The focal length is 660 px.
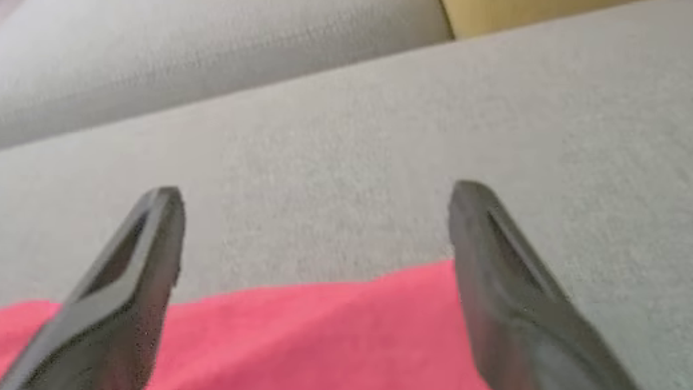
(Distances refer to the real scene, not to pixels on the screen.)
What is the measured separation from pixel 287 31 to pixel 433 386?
0.461 metres

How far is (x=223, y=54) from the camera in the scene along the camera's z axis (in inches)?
23.69

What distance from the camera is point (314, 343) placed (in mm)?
204

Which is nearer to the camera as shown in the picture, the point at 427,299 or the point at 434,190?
the point at 427,299

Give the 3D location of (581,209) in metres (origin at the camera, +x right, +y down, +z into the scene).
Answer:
(0.092, 0.005, 0.266)

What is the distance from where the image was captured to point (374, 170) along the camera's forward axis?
31.7cm

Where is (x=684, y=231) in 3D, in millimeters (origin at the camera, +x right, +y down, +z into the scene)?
(122, 13, 247)

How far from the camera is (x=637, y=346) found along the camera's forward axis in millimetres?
215

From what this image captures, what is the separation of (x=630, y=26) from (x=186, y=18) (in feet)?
1.357

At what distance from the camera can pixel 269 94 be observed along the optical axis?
43.1 cm

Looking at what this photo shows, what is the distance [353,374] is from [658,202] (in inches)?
5.58

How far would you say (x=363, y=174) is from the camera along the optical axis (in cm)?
31.5

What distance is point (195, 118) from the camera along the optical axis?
0.423 metres

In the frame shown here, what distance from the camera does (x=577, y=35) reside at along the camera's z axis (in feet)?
1.288

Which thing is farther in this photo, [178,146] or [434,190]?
[178,146]

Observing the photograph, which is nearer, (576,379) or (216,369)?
(576,379)

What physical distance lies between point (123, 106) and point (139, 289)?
570mm

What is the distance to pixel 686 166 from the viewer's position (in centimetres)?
27.2

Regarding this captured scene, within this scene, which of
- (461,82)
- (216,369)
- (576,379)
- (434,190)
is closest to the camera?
(576,379)

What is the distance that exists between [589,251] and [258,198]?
0.499ft

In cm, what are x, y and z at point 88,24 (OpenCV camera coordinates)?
(-27.4, -18.1, 67.5)

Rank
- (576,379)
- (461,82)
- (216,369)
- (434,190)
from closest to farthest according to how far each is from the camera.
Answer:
(576,379) < (216,369) < (434,190) < (461,82)

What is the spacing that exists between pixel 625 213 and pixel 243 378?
6.18 inches
